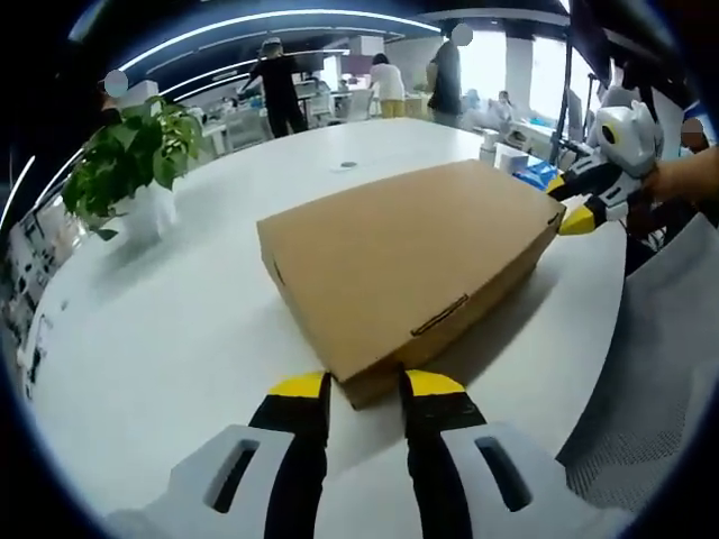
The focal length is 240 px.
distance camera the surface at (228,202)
0.430 m
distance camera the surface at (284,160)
0.605 m
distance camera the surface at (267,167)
0.566 m
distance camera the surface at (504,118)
2.633 m
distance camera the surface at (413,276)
0.133 m
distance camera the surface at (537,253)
0.185 m
